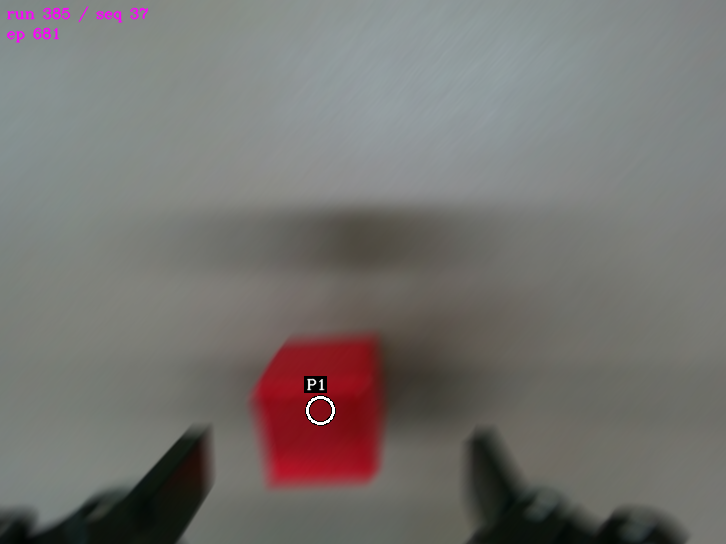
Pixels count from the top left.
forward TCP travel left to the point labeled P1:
2.1 cm
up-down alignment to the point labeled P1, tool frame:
0.4 cm up
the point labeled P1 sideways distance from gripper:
0.9 cm left
